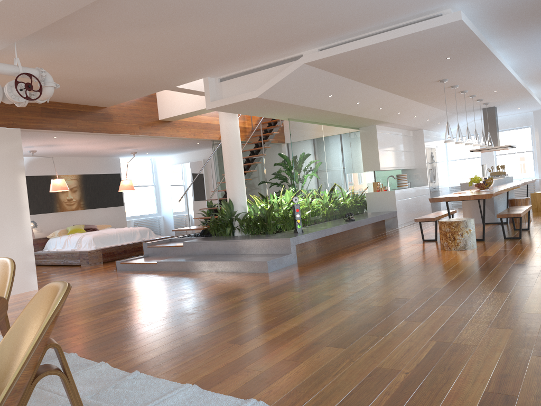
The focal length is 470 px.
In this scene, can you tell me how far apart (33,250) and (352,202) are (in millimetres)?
6085

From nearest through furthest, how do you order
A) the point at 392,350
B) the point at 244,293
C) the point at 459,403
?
the point at 459,403 < the point at 392,350 < the point at 244,293

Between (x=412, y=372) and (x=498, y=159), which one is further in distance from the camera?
(x=498, y=159)

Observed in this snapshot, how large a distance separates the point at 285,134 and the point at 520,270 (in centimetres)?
821

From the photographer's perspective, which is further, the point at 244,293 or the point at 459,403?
the point at 244,293

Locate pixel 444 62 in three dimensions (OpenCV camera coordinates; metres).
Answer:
(2.33, -1.88, 6.28)

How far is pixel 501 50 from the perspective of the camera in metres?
6.66

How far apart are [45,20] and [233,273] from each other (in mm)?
3718

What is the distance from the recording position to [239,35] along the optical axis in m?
4.93

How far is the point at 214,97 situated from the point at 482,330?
474 centimetres

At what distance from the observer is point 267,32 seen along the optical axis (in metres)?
4.93

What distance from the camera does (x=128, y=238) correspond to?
32.4 ft

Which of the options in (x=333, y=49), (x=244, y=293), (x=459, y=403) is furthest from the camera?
(x=333, y=49)

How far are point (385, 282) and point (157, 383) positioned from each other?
2793 millimetres

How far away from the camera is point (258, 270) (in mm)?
6125

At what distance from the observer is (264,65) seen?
20.1 feet

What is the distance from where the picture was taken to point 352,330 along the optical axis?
3.30 metres

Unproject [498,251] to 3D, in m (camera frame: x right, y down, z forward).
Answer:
(2.88, 0.61, 5.92)

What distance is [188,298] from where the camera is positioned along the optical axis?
493 cm

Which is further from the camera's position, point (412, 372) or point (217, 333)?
point (217, 333)

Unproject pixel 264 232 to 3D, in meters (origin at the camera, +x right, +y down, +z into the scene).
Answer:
(-0.11, 0.52, 8.34)

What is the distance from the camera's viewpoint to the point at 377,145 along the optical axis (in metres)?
10.2

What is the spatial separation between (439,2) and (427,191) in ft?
26.0
